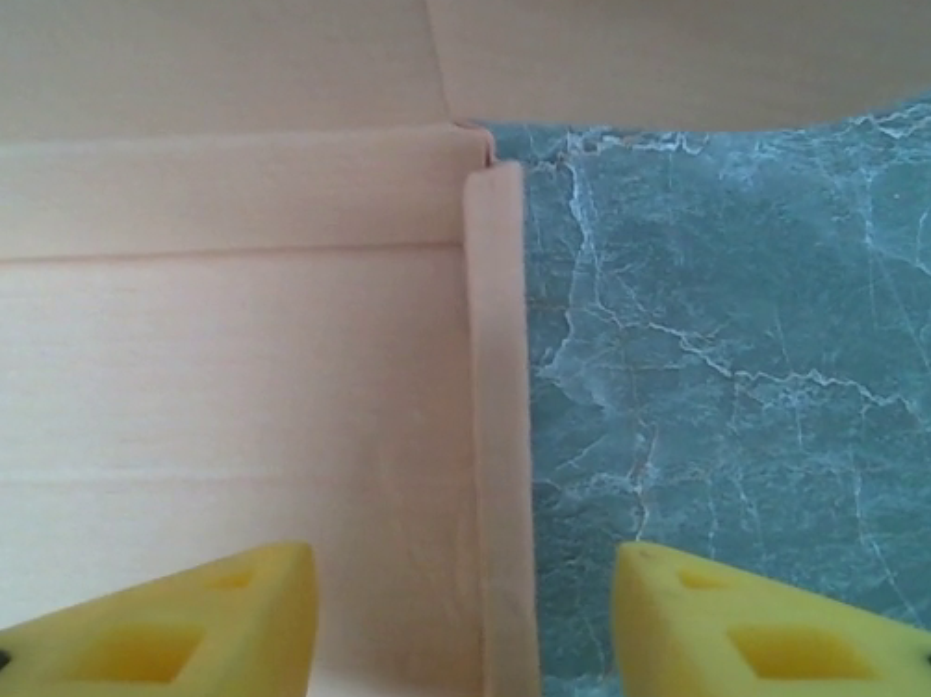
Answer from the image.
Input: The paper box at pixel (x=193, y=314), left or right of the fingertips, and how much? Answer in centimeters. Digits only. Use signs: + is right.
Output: -4.8
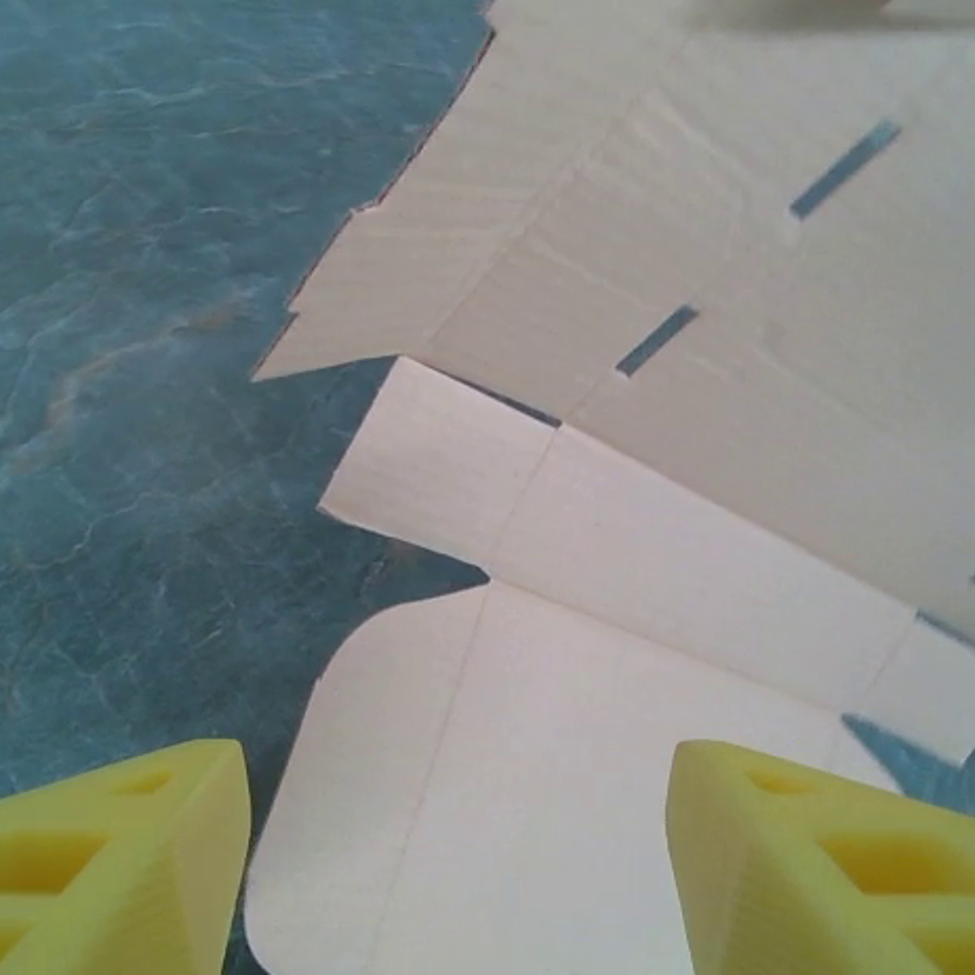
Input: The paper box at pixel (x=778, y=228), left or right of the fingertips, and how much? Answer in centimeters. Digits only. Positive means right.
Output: 5.9
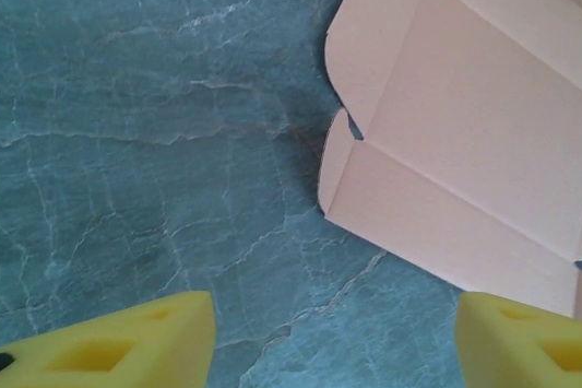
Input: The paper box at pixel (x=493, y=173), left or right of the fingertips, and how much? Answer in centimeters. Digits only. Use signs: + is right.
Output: 8.1
